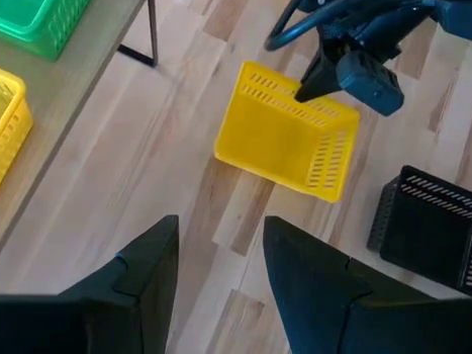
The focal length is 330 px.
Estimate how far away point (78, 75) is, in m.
0.26
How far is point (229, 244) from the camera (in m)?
0.39
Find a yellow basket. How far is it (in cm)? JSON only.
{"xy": [286, 138], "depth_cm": 41.9}
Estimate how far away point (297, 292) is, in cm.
8.0
